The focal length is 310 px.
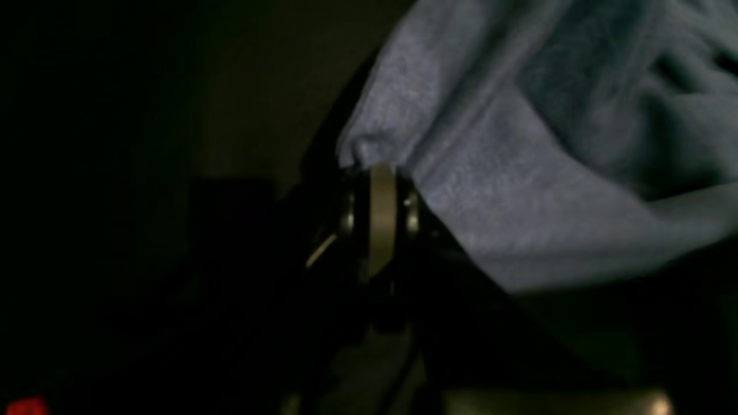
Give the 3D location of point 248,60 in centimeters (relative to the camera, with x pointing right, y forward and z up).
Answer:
(-7.7, 19.0, 9.2)

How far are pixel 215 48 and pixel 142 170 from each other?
3.35 inches

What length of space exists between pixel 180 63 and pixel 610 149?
0.252m

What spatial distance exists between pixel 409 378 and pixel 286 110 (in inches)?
6.42

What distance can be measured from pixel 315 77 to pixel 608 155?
0.569 ft

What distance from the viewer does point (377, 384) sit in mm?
157

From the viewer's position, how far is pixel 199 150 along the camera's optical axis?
0.575ft

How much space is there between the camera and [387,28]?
0.663ft

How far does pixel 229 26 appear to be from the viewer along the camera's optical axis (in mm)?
194

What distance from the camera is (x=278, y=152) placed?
0.587 ft

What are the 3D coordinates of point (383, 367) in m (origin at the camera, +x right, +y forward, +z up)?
(0.004, 0.159, -0.080)

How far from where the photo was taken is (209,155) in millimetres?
175

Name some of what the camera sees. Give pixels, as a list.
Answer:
- t-shirt (519, 173)

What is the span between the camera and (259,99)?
18.5cm

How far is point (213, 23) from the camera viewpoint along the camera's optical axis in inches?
7.62
